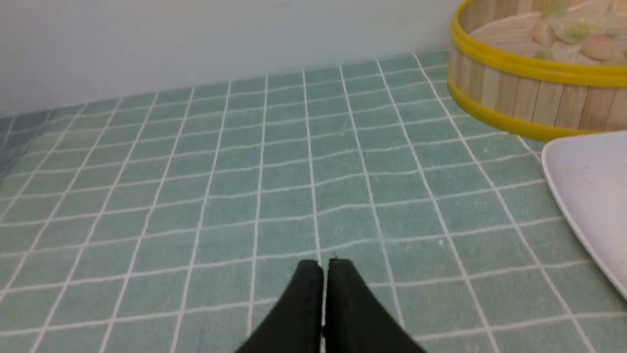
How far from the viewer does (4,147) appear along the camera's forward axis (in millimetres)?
507

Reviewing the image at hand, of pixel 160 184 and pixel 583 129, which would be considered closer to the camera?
pixel 583 129

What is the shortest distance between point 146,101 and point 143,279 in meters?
0.310

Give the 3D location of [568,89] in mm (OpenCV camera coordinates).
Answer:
(202, -74, 355)

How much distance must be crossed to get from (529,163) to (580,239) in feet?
0.341

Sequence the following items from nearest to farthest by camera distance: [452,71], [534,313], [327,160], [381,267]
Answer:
[534,313] → [381,267] → [327,160] → [452,71]

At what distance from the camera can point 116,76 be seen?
564mm

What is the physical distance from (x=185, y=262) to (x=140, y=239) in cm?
5.4

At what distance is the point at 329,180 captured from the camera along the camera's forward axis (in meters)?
0.387

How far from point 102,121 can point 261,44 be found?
0.213m

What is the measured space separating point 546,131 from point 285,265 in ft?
0.832

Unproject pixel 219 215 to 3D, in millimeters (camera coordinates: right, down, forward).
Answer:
(-80, 28, 370)

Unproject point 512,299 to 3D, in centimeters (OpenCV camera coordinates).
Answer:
(12.0, 7.1, 27.1)

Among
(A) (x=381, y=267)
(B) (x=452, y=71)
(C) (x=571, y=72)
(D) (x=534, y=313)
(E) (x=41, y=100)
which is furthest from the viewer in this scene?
(E) (x=41, y=100)

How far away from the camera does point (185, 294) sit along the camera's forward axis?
307 mm

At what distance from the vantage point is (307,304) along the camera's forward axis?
0.296 ft

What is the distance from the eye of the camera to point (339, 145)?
1.405 ft

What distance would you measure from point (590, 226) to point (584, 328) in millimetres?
80

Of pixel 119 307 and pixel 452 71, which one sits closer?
pixel 119 307

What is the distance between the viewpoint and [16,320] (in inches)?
12.04

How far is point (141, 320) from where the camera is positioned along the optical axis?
29.5 cm

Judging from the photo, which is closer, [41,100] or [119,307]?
[119,307]

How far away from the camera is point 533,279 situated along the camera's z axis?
0.917 ft
